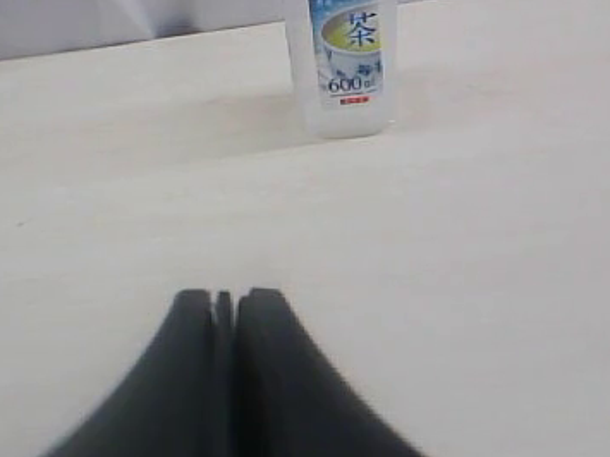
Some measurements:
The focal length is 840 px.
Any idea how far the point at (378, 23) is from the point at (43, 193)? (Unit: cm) 22.2cm.
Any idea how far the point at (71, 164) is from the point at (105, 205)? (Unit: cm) 5.9cm.
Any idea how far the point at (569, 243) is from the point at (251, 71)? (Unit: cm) 27.3cm.
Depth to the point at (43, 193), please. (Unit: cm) 50.0cm.
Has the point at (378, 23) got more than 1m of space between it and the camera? No.
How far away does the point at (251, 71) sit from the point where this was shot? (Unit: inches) 23.9in.
